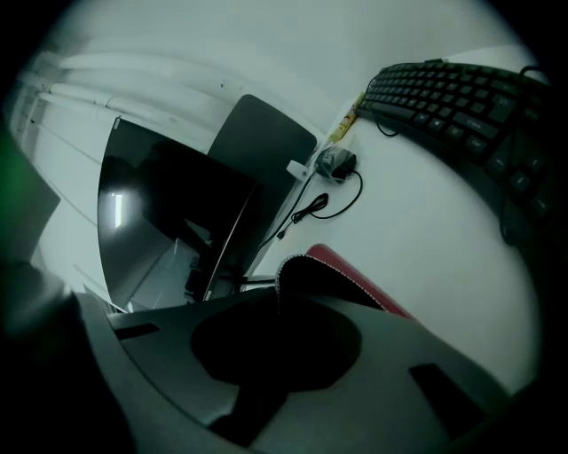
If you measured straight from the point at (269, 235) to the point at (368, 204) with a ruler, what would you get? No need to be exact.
I'd say 29 cm.
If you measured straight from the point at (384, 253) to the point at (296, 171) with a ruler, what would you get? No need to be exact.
Roughly 30 cm in a straight line.
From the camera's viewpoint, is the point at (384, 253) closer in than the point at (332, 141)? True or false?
True
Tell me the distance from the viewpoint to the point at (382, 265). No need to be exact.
The point at (382, 265) sits about 11 cm away.
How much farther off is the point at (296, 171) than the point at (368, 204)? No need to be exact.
Around 20 cm deeper.
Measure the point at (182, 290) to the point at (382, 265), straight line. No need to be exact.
Looks like 42 cm.
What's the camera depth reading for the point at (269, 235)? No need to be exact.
That's 39 cm.
